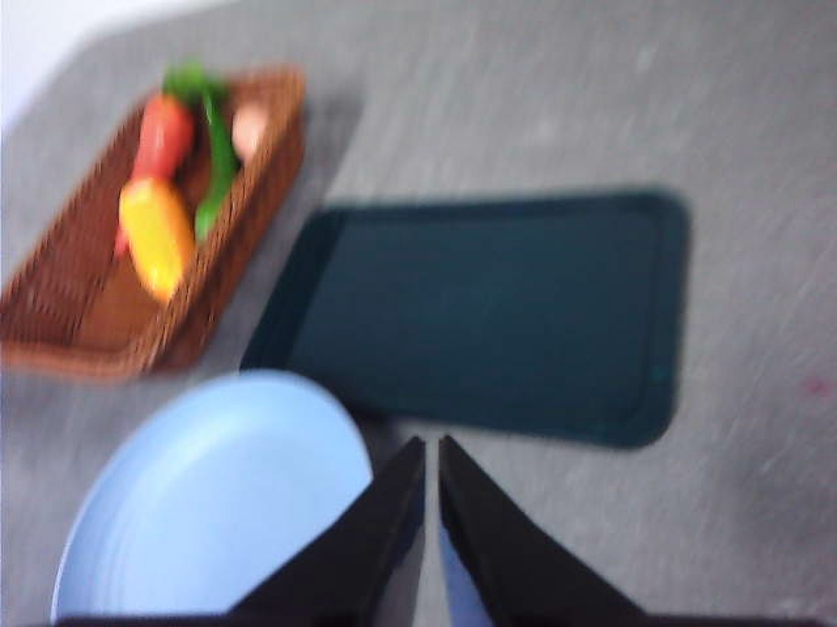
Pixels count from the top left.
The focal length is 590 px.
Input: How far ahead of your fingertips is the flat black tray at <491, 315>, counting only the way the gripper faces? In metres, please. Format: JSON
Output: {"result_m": 0.216}
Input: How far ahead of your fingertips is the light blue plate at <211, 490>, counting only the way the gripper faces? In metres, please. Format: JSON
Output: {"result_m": 0.191}
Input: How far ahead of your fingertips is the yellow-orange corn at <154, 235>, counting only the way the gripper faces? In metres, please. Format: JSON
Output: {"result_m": 0.324}
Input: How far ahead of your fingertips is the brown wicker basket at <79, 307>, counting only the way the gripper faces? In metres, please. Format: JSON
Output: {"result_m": 0.331}
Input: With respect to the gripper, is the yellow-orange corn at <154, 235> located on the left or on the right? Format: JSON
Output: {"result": "left"}
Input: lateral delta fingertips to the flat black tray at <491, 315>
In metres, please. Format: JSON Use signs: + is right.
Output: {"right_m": 0.036}
